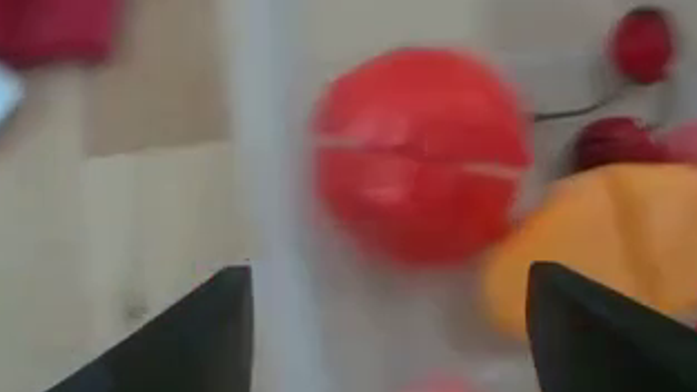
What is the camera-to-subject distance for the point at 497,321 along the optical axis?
0.192m

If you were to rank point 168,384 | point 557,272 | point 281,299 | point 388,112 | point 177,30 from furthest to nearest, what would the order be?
point 177,30
point 281,299
point 388,112
point 557,272
point 168,384

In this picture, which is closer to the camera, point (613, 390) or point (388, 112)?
point (613, 390)

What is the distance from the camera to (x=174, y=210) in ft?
0.717

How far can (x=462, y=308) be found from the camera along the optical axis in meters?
0.213

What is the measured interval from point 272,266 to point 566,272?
125 millimetres

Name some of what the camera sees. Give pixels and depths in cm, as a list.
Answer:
- produce (421, 157): 16.5 cm

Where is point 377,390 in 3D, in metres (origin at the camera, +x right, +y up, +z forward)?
(0.008, -0.054, 0.206)

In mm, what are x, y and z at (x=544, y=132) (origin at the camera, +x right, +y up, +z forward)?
(62, 20, 231)

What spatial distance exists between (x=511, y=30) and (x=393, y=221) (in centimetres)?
10.4

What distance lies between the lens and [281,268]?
0.215 m

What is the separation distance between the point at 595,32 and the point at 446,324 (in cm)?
11.1

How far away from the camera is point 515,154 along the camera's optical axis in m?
0.173

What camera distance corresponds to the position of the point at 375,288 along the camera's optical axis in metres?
0.214

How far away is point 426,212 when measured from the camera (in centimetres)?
16.8

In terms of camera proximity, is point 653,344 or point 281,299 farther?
point 281,299

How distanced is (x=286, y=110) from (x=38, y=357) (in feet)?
0.338

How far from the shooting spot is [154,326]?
0.082 m
